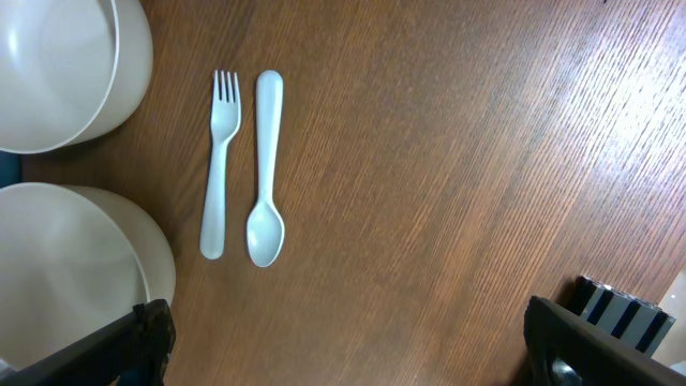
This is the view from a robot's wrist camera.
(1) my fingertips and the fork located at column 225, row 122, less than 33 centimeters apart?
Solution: yes
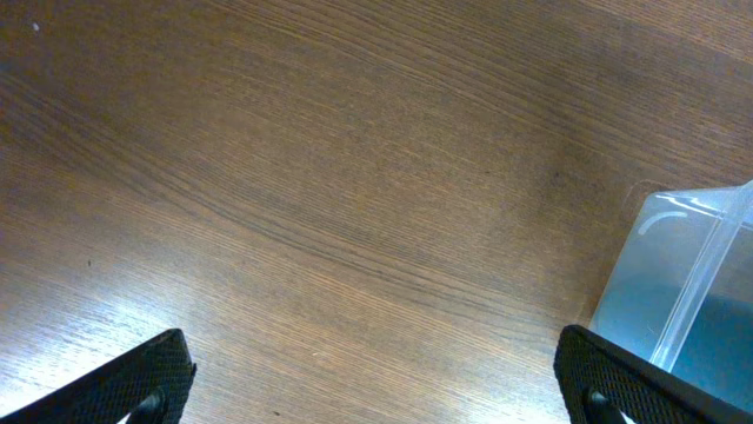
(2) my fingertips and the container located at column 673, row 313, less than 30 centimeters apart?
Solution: yes
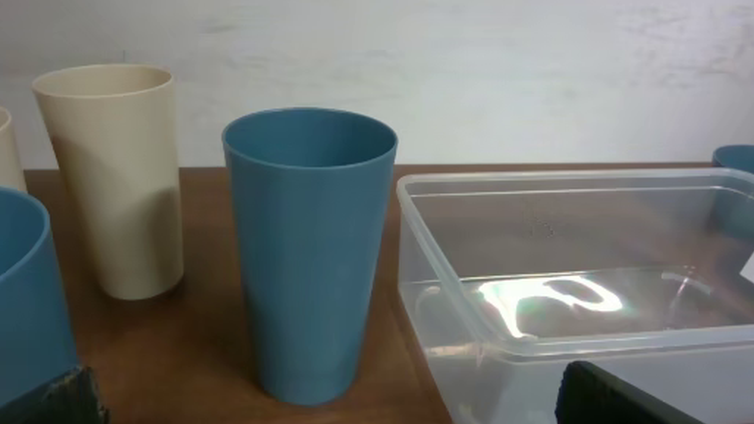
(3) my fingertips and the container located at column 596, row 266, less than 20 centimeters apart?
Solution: no
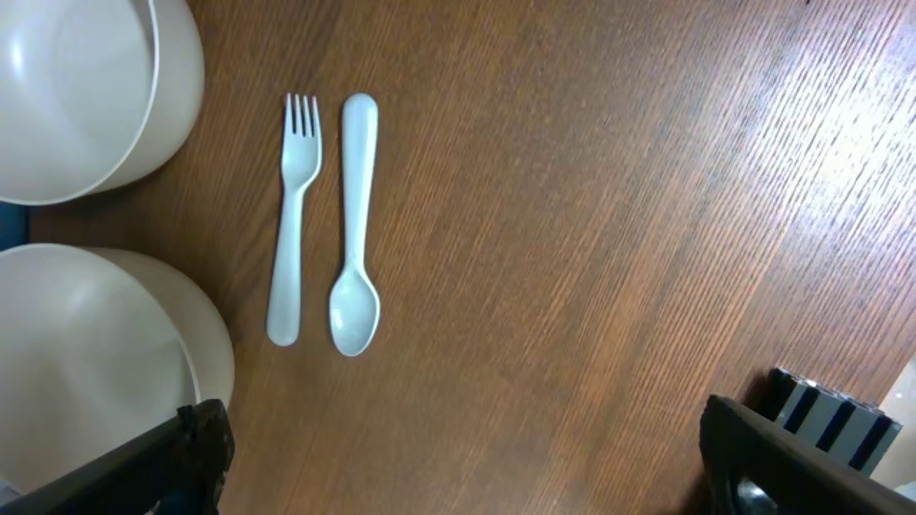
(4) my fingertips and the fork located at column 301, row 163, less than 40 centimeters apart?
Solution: yes
